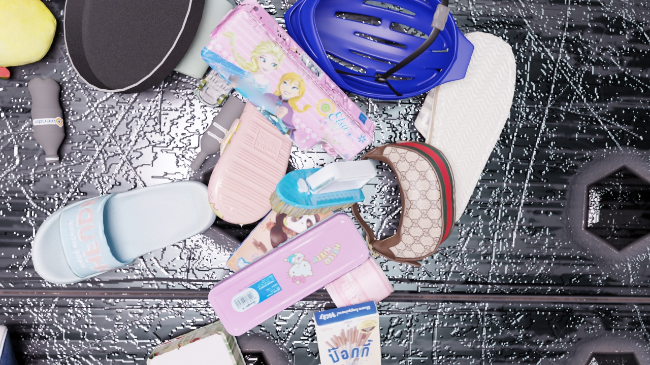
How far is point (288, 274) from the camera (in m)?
0.593
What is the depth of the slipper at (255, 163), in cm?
61.8
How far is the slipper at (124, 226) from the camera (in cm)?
60.9
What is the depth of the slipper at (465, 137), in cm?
64.6
